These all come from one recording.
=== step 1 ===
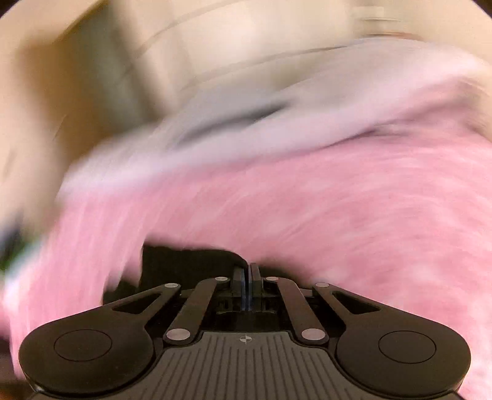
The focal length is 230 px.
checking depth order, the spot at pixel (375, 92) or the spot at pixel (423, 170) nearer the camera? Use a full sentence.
Of the spot at pixel (375, 92) and the spot at pixel (423, 170), the shallower in depth is the spot at pixel (423, 170).

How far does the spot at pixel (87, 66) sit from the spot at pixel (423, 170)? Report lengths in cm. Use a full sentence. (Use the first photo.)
The segment joining the spot at pixel (423, 170) and the spot at pixel (87, 66) has a length of 252.6 cm.

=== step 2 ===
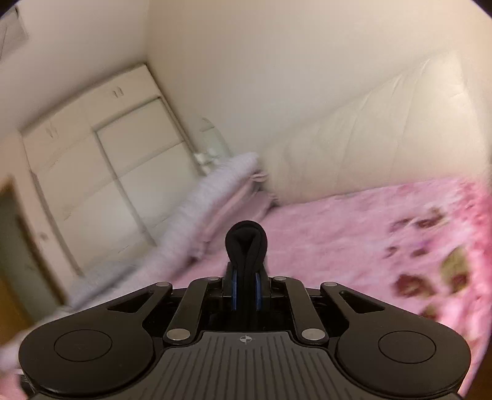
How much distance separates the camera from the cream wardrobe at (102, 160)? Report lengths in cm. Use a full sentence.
The depth of the cream wardrobe at (102, 160) is 190.3 cm.

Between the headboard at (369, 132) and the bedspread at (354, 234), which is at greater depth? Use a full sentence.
Checking the headboard at (369, 132) against the bedspread at (354, 234), the farther from the camera turns out to be the headboard.

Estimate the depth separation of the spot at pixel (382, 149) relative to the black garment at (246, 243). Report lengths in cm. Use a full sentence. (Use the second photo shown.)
Seen from the camera, the spot at pixel (382, 149) lies further off than the black garment at (246, 243) by about 33.7 cm.

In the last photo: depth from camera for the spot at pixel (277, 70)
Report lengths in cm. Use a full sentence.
The picture puts the spot at pixel (277, 70) at a depth of 79.7 cm.

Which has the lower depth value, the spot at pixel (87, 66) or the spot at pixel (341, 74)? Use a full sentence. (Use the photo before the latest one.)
Between the spot at pixel (87, 66) and the spot at pixel (341, 74), the lens is nearest to the spot at pixel (341, 74).

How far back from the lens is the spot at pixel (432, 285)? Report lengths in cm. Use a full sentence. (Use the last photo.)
In camera coordinates, the spot at pixel (432, 285) has a depth of 17.8 cm.

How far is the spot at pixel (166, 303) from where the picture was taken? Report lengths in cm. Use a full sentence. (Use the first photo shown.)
The z-distance from the camera to the spot at pixel (166, 303) is 7.5 cm.

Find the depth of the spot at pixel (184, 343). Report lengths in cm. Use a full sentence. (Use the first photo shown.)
The depth of the spot at pixel (184, 343) is 5.4 cm.

